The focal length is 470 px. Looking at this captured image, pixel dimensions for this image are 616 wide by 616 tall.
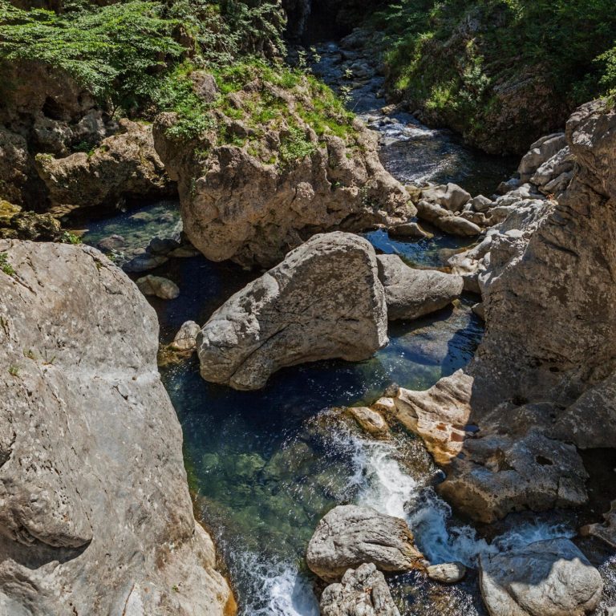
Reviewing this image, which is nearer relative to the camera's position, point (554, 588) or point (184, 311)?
point (554, 588)

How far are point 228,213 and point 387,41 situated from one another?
29387 millimetres

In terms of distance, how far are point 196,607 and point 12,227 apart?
8.79 m

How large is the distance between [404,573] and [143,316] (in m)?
5.91

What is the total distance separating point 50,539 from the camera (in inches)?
185

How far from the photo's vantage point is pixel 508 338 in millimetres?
10438

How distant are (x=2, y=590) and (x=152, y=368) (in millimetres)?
3705

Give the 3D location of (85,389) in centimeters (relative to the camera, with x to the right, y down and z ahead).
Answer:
(-284, 104, 599)

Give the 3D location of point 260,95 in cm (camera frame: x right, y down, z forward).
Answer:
(-134, -593, 1314)

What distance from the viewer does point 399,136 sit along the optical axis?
2511 centimetres

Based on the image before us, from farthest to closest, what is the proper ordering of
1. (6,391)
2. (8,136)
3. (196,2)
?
(196,2)
(8,136)
(6,391)

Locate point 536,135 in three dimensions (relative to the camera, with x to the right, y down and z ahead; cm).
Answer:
(1111, -834, 2278)

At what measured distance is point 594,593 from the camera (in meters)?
6.44

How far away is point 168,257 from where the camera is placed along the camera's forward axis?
47.9 ft

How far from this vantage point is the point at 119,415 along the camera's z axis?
6.35 m

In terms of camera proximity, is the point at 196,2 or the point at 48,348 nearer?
the point at 48,348

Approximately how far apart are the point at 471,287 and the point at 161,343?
9.02 m

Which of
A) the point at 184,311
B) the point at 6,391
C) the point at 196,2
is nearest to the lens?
the point at 6,391

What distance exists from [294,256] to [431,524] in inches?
237

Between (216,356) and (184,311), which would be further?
(184,311)

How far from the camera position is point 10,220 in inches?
440

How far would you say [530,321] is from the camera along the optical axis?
33.0 ft

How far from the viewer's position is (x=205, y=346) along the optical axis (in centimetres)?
1056
